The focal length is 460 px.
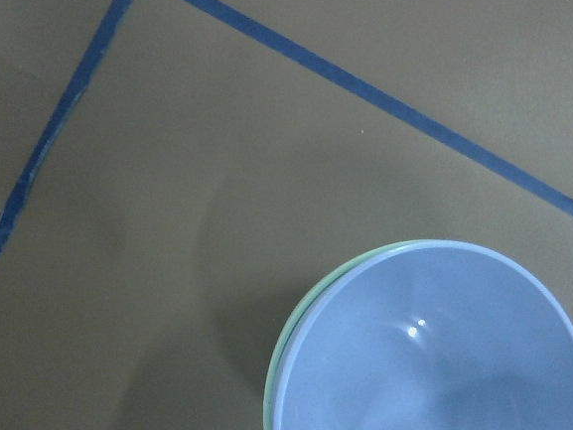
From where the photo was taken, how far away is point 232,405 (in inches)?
10.16

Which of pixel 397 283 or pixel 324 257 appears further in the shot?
pixel 324 257

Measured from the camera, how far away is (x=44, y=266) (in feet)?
0.802

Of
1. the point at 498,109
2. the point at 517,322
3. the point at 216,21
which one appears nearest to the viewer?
the point at 517,322

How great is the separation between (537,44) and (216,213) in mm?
226

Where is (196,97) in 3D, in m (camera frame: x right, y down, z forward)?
(-0.051, -0.066, 0.261)

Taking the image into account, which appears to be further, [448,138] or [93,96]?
[448,138]

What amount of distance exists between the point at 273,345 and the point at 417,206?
0.119 meters

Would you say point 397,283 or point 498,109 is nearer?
point 397,283

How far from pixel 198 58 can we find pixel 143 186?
0.257 ft

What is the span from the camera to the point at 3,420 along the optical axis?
0.238 meters

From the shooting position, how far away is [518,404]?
9.40 inches

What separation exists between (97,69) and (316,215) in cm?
14.6

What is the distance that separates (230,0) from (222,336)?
191mm

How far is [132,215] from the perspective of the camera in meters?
0.253

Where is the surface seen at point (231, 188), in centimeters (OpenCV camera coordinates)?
(-3.1, -1.5, 26.2)

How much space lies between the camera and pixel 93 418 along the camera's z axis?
24.6cm

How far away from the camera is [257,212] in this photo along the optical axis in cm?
26.4

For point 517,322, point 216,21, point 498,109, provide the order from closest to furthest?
point 517,322 → point 216,21 → point 498,109

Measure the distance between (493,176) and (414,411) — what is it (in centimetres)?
14.8

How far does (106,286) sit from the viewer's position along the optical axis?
0.249m

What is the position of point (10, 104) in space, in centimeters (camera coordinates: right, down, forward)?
(-14.8, -5.9, 24.6)

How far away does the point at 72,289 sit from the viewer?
0.247 m
